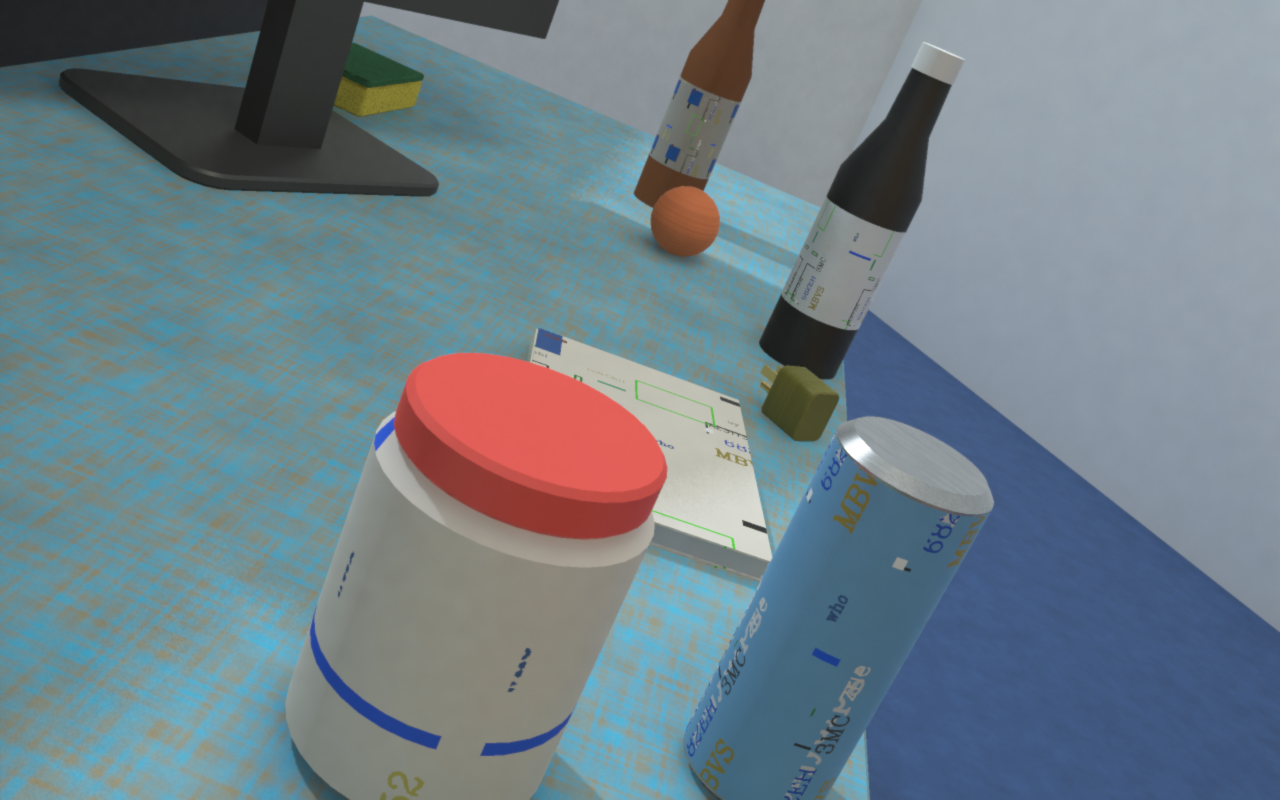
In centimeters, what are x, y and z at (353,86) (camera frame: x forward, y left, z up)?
(99.9, 23.4, 25.6)

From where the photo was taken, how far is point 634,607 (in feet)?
1.633

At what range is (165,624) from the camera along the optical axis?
0.384 metres

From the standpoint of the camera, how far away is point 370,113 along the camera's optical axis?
1.022 metres

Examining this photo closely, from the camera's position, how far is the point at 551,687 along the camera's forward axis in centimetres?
33.5

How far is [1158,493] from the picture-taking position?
3.547 metres

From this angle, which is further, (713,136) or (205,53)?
(713,136)

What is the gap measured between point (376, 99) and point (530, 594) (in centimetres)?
79.3

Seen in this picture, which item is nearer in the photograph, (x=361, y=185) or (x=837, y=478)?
(x=837, y=478)

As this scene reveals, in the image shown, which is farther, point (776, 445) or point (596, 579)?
point (776, 445)

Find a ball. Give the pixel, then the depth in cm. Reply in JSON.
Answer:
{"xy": [685, 221], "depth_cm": 96.7}

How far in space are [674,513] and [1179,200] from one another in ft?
11.423

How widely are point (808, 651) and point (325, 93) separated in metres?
0.598

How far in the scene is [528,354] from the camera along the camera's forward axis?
2.268 feet

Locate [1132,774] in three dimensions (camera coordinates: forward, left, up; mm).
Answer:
(2253, -909, -691)

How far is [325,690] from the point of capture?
1.112 ft

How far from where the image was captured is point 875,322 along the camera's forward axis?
448.0cm

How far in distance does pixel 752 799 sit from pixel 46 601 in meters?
0.231

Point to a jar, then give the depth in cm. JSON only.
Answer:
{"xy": [473, 582], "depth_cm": 31.0}
